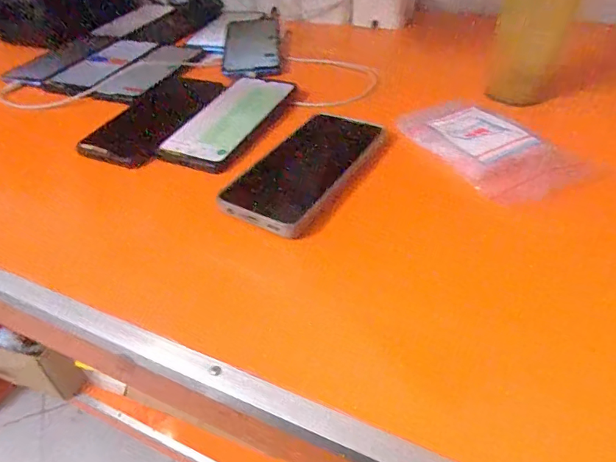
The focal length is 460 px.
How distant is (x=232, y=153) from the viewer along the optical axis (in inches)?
16.65

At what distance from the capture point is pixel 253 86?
50.8 cm

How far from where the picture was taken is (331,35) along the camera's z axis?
2.228 ft

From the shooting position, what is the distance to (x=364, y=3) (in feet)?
2.330

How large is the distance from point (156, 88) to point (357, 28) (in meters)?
0.323

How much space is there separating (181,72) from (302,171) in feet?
0.792

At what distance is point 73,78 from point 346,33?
40.4 centimetres

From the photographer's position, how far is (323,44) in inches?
26.70

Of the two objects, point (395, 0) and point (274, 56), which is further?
point (395, 0)

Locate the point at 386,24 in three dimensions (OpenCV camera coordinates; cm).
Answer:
(12.0, -31.8, 71.6)

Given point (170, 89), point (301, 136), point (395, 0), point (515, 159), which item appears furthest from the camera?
point (395, 0)

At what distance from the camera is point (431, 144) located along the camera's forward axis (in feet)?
1.390

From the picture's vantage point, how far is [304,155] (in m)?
0.445

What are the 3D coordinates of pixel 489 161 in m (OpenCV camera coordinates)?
(0.150, -0.058, 0.393)

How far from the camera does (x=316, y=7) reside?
2.322ft

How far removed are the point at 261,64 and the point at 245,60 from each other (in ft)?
0.070

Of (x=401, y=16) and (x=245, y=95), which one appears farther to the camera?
(x=401, y=16)

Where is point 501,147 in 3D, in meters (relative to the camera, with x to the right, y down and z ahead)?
(0.159, -0.069, 0.392)

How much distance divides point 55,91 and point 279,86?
336 millimetres

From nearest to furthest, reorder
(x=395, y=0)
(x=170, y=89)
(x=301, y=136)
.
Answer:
(x=301, y=136), (x=170, y=89), (x=395, y=0)

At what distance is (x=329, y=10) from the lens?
70.8 centimetres

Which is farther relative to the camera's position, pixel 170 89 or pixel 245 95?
pixel 170 89

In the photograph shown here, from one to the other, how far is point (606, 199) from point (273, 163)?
0.299 meters
